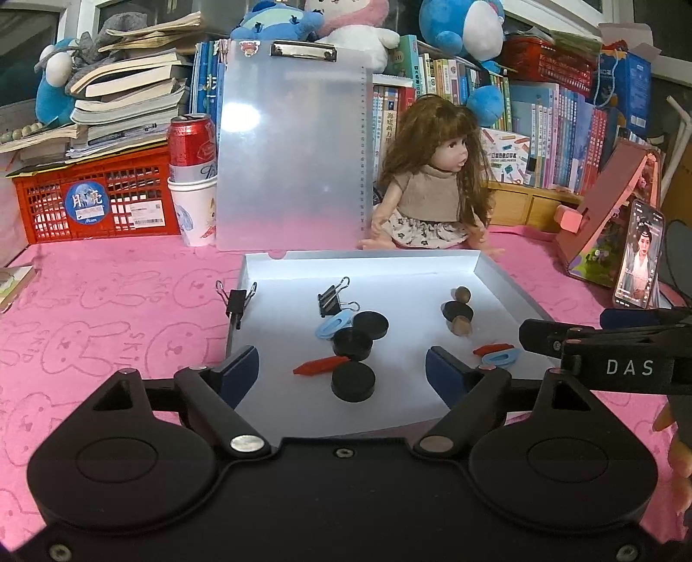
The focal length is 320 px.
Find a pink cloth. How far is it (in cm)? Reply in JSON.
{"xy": [140, 303], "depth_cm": 30.6}
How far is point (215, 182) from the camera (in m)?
0.40
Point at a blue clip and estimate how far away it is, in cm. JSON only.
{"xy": [340, 320], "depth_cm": 29.3}
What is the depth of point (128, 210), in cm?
43.4
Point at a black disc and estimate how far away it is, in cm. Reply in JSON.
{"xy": [351, 379], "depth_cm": 23.6}
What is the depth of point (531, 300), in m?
0.31
